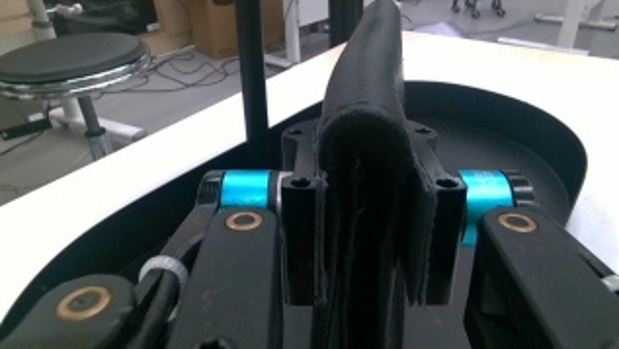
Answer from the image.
| farther-by the surface at (487, 12) vs the surface at (73, 232) | 2832 millimetres |
| the surface at (20, 310) distance to camera | 140 millimetres |
| depth at the surface at (368, 293) | 84 millimetres |
| straight-line distance the surface at (73, 232) to the surface at (20, 310) | 114 millimetres |
| depth reading for the surface at (221, 65) | 2407 millimetres |
| estimated depth of the surface at (528, 14) | 2984 millimetres |
